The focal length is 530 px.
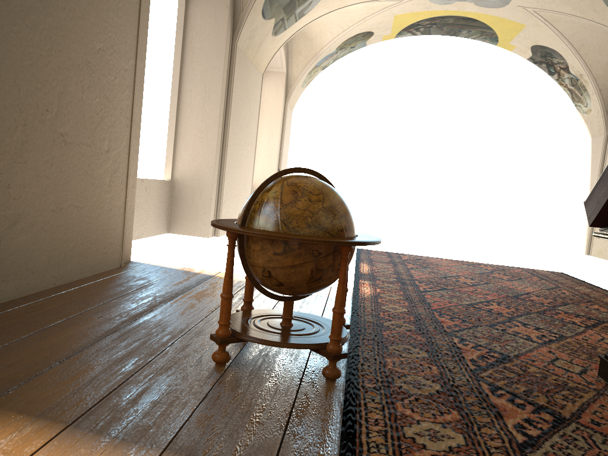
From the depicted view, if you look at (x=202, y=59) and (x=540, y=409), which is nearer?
(x=540, y=409)

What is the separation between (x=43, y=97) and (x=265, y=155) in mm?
14130

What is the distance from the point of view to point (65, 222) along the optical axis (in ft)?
18.1

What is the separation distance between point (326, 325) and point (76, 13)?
3997 mm

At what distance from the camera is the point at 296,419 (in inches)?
117

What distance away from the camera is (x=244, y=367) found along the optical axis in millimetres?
3704

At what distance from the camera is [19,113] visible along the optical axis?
15.1ft

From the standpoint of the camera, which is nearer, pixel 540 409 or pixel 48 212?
pixel 540 409

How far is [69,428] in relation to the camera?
2.59 metres

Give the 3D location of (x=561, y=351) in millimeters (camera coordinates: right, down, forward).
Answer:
(2431, 1062, 4960)

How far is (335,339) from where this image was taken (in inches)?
140

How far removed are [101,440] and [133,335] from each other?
167 cm

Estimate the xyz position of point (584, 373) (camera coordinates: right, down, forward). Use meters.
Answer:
(2.30, 1.11, 4.32)

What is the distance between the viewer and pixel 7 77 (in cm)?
439

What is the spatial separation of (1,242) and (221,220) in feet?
6.85

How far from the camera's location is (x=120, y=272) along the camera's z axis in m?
6.55

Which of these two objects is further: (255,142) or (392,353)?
(255,142)

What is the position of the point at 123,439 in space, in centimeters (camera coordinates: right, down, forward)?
(-88, 97, 255)

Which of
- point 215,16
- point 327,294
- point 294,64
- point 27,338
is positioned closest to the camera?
point 27,338

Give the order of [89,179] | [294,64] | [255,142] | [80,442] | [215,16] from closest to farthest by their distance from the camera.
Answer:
[80,442]
[89,179]
[215,16]
[255,142]
[294,64]

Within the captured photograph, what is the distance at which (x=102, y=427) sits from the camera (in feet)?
8.67

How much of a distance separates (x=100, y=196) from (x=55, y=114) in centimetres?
129

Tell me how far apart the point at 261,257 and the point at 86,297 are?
8.05 feet
